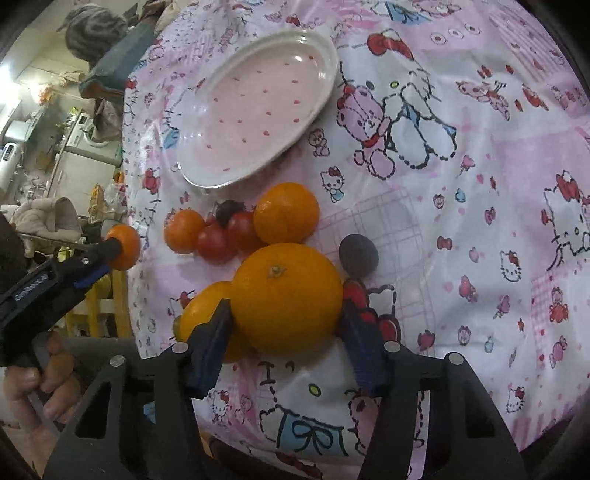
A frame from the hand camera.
Scanned at equal distance, which of the orange located at (285, 295) or the small dark fruit located at (357, 252) would fill fewer pixels of a time-of-flight sensor's image?
the small dark fruit
Held up at the same distance, which would hide a larger area of the wall behind it, the orange located at (285, 295) or the small dark fruit located at (357, 252)?
the orange
